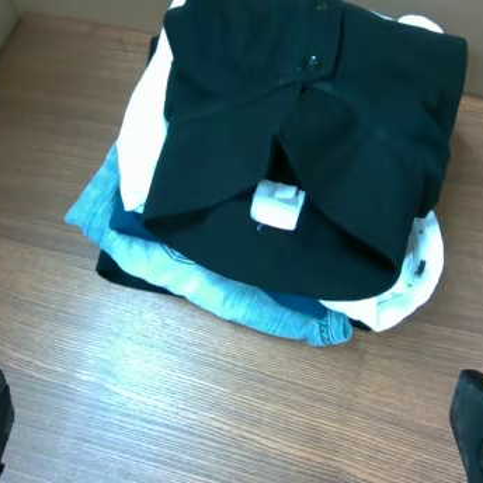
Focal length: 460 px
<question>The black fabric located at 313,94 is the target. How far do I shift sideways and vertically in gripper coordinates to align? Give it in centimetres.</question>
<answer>Right by 4.6 cm and up by 2.7 cm</answer>
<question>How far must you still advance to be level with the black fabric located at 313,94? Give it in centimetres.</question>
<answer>20.2 cm</answer>
